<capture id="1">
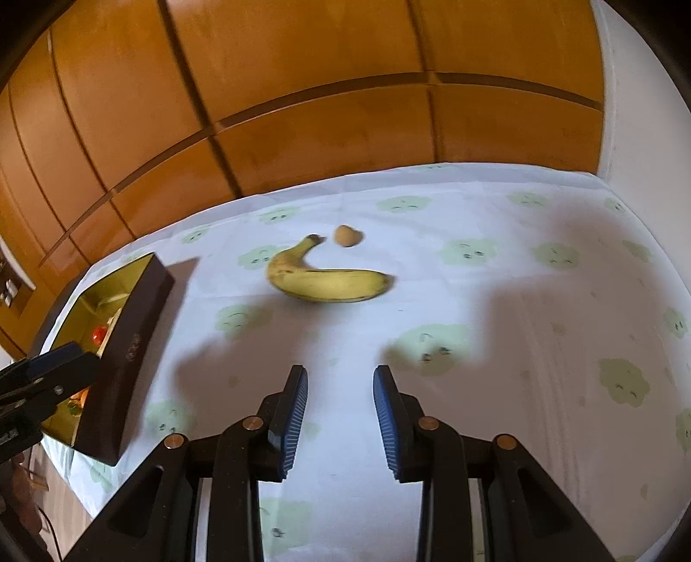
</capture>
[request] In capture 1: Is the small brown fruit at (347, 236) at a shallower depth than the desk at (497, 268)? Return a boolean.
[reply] False
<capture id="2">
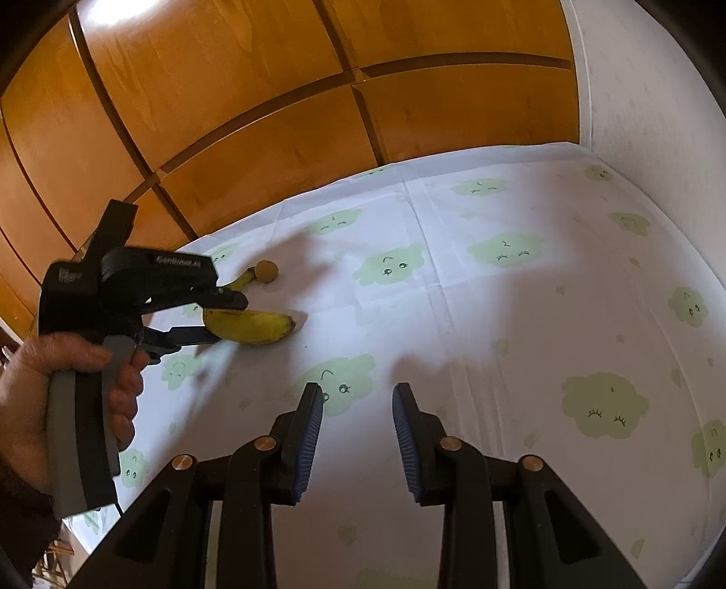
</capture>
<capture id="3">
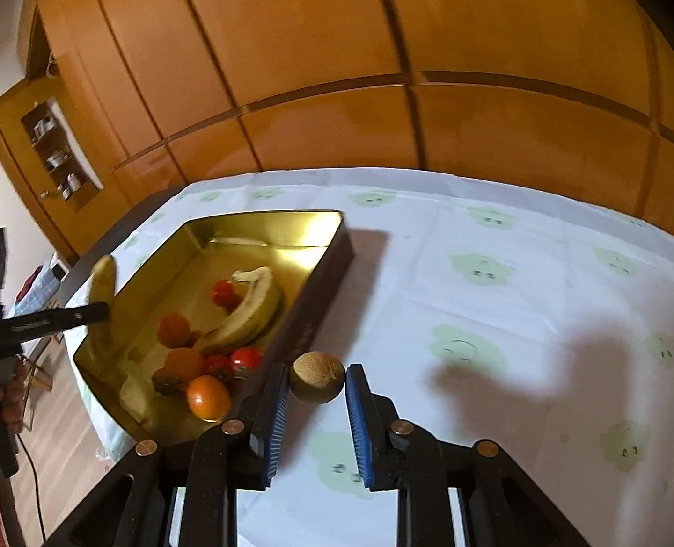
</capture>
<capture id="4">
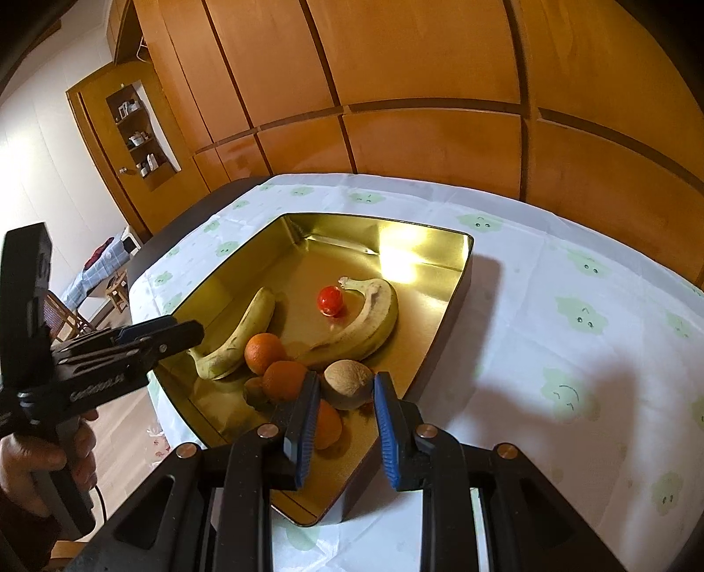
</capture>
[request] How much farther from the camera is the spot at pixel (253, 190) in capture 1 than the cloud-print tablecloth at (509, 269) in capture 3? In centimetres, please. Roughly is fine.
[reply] 21 cm
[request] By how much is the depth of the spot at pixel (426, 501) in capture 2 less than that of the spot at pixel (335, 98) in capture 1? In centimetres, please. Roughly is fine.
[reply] 27 cm
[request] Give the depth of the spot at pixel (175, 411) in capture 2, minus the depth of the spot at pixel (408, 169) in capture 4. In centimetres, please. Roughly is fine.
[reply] -26 cm
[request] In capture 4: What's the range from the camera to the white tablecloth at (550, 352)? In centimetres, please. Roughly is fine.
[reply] 19 cm
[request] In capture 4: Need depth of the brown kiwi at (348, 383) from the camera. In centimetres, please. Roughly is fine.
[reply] 11 cm
